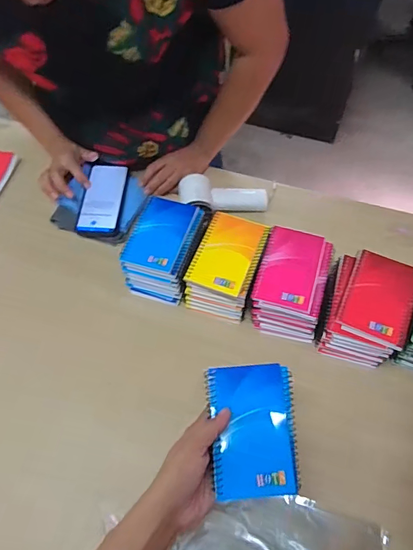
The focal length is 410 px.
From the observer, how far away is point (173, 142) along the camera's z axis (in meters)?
0.799

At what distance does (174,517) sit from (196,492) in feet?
0.102

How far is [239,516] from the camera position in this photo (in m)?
0.549

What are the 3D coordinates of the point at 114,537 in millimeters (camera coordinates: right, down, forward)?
(-86, 247, 390)

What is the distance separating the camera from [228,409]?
17.84 inches

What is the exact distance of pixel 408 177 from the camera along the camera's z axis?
243.6 cm

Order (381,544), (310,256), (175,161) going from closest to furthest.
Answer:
(381,544)
(310,256)
(175,161)

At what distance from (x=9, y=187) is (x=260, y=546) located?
2.549 ft

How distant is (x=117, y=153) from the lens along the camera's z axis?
79.1 centimetres

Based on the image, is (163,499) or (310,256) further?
(310,256)

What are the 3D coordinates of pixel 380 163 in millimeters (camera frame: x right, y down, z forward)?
(1038, -666, 2469)

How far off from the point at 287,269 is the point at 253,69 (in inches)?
14.82

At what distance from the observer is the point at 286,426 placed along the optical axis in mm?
468

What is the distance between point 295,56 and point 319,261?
73.42 inches

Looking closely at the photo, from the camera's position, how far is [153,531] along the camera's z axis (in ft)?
1.304

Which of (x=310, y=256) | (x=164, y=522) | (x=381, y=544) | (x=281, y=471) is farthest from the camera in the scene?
(x=310, y=256)

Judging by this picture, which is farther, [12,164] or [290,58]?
[290,58]

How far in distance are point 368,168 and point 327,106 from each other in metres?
0.464

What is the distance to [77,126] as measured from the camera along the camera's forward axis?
0.755 meters

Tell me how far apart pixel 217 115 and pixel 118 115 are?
0.607 ft

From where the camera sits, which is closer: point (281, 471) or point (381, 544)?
point (281, 471)

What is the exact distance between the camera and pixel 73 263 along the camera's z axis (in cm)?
94.7

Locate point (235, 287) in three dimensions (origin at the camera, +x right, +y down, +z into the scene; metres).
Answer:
(0.043, 0.019, 0.611)
